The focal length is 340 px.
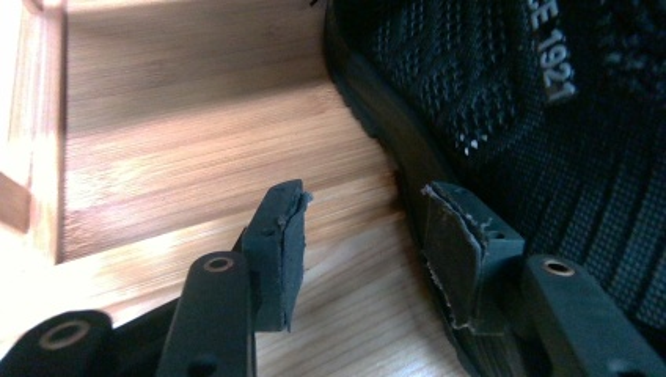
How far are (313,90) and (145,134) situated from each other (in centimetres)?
8.4

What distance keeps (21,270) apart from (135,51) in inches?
4.77

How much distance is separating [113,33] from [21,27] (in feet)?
0.15

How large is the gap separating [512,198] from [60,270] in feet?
0.49

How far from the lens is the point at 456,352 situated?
0.411 ft

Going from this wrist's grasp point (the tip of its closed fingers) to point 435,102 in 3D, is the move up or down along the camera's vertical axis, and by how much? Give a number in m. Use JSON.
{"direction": "up", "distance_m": 0.040}

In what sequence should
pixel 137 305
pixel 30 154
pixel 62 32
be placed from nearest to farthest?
pixel 137 305 → pixel 30 154 → pixel 62 32

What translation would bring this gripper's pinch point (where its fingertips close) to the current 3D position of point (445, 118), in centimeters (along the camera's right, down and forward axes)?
(2.9, -3.2, 0.4)

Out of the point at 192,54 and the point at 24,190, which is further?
the point at 192,54

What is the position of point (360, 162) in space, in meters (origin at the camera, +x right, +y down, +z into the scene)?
(0.013, -0.012, 0.158)

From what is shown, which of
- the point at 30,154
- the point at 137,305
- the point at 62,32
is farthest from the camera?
the point at 62,32

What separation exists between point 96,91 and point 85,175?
0.05 metres

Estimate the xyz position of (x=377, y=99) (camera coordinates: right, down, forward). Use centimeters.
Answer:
(2.0, -4.1, 15.6)

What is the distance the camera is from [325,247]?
5.53 inches

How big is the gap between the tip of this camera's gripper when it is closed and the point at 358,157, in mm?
50

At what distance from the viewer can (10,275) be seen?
4.66 inches

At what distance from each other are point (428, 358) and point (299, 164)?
0.09 m

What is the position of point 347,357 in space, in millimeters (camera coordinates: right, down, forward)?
(5, 61, 122)

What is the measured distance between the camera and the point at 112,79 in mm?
171

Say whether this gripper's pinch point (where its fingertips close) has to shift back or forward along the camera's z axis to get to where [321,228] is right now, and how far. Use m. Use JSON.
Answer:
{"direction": "forward", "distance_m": 0.026}

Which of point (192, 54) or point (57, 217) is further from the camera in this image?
point (192, 54)

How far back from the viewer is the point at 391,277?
5.44 inches

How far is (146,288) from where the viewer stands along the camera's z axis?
12.0 cm

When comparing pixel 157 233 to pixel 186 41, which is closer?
pixel 157 233

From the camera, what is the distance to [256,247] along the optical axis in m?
0.07

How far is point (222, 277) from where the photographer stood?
0.07 metres

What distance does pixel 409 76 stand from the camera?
0.14 m
